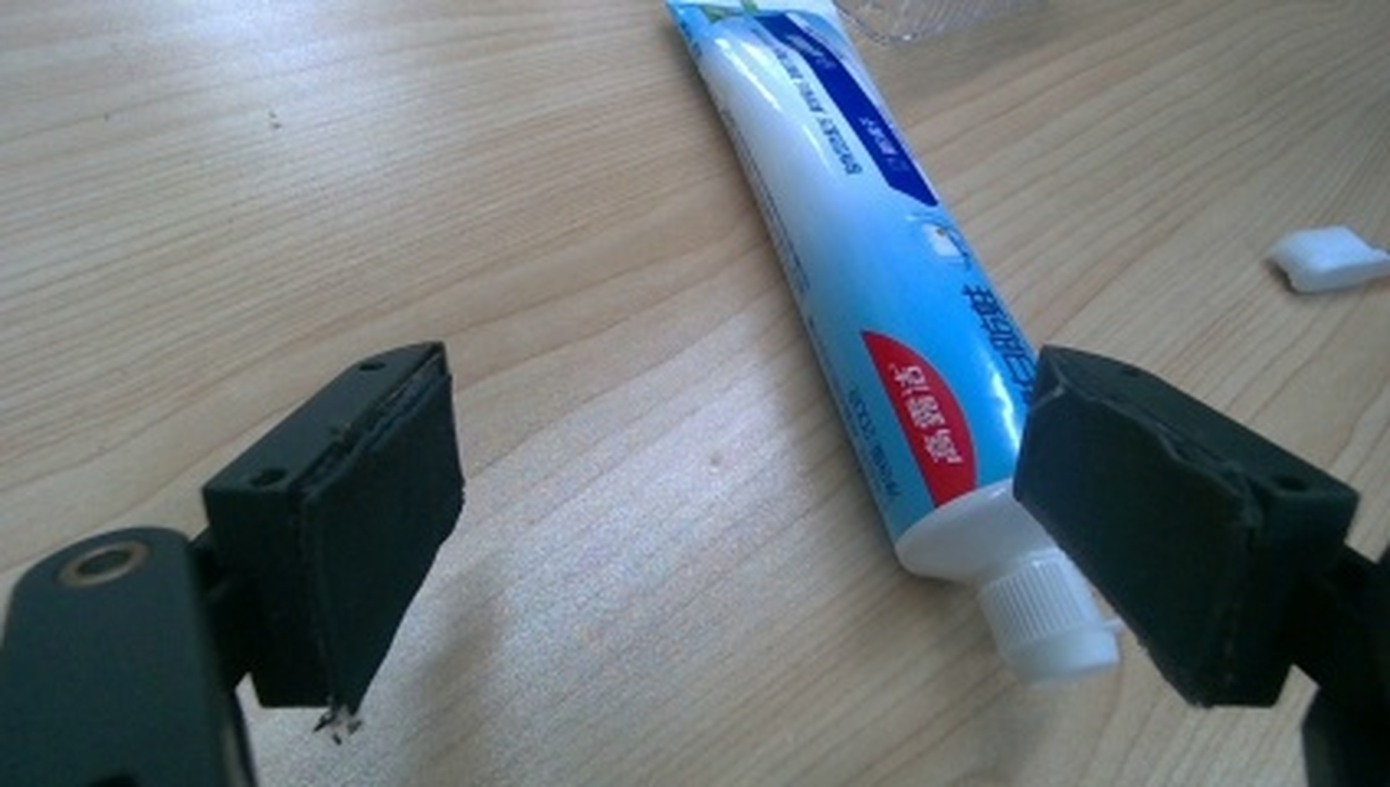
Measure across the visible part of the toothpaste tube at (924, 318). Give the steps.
Real size ≈ 3.5 cm
Endpoints: (820, 362), (993, 290)
Apparent size = √((993 - 820)² + (362 - 290)²) = 187 px
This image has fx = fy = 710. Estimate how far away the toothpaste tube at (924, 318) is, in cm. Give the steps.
Depth = focal length × real size / apparent size = 710 × 3.5 / 187 = 13.3 cm
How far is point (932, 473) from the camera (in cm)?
11.8
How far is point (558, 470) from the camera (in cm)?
14.0
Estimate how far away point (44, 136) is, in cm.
16.2
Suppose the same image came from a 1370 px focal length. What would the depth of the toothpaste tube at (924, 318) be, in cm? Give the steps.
Depth = focal length × real size / apparent size = 1370 × 3.5 / 187 = 25.6 cm
